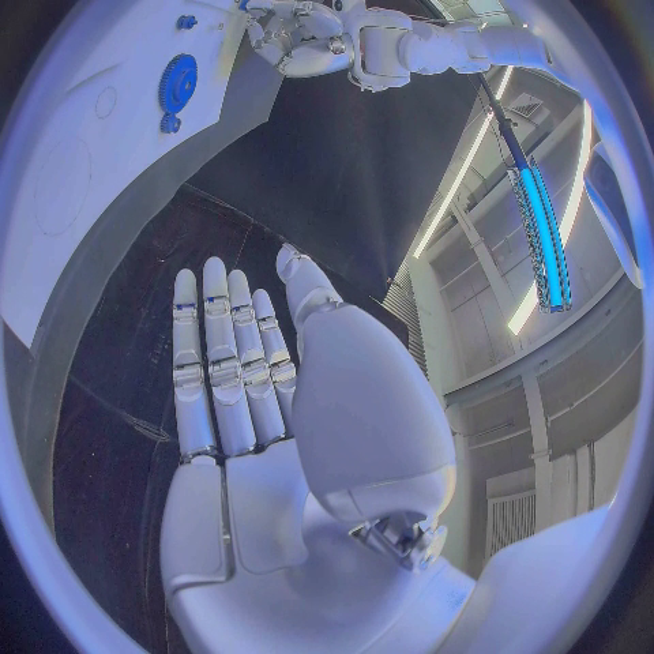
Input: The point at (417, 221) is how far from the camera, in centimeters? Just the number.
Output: 110.5
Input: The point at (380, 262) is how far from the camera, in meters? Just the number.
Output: 1.172
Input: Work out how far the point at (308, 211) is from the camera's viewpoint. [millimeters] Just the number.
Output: 895
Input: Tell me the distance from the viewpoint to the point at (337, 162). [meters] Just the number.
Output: 0.811
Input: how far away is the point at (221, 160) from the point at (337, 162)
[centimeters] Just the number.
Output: 57.4
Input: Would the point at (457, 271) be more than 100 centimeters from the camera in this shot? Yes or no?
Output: Yes.
